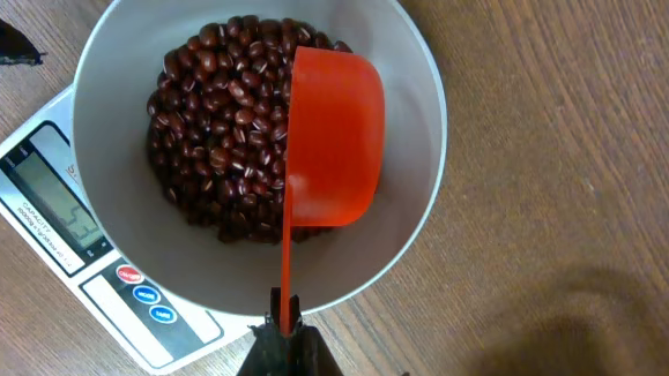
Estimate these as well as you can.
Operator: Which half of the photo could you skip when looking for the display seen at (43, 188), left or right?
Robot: Right.
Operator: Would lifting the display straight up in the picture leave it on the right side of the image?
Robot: No.
